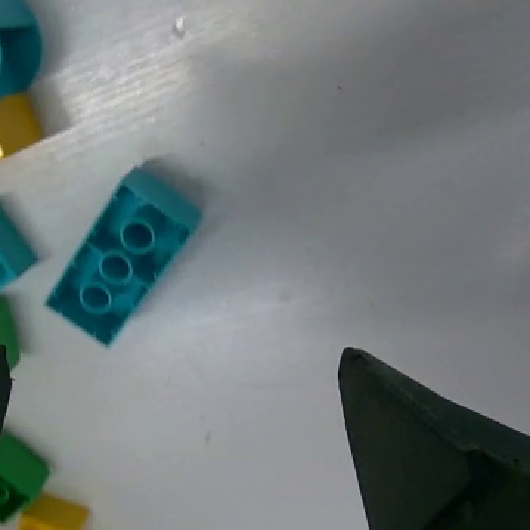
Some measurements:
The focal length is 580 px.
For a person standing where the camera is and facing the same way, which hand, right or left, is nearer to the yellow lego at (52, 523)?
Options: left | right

left

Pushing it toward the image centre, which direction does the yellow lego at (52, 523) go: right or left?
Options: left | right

right

